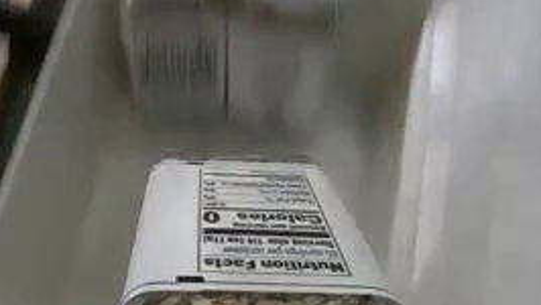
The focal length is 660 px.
dist the white-capped spice jar at (267, 267) to the spot at pixel (177, 192)?
Answer:
Approx. 3.3 centimeters.
dist the spot at pixel (476, 255) to the spot at pixel (263, 222)?
Answer:
Approx. 21.7 centimeters.
dist the spot at pixel (153, 147) to the spot at pixel (90, 9)?
Answer:
Approx. 7.5 centimeters.
dist the spot at pixel (157, 212) to the spot at pixel (31, 287)?
Answer:
Approx. 15.3 centimeters.
